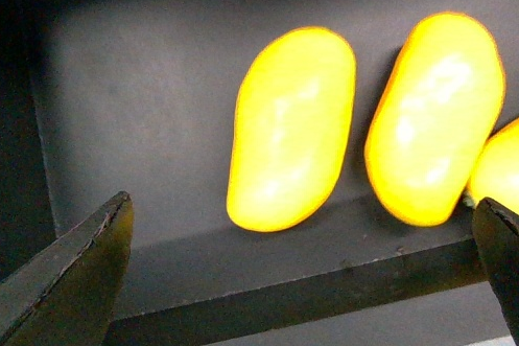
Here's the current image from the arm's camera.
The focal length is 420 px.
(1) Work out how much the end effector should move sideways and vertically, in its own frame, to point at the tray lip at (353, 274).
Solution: Right by 3.2 centimeters, down by 9.3 centimeters.
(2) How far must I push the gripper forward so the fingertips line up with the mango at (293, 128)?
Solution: 7.9 centimeters.
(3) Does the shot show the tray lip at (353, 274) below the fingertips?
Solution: Yes.
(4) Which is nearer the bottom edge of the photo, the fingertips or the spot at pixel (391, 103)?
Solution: The fingertips.
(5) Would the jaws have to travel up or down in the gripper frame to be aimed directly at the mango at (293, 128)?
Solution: Down.
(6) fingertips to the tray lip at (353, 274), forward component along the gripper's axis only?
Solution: 5.7 centimeters.
